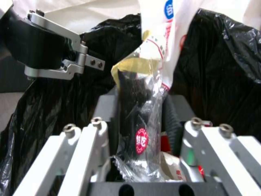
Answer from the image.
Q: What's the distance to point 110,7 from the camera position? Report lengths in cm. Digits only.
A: 41.7
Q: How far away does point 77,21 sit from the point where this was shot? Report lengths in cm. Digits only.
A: 41.6
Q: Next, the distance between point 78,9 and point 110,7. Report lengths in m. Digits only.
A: 0.097
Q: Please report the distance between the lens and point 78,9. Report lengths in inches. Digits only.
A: 15.9
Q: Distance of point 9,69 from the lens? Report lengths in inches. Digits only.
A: 18.2
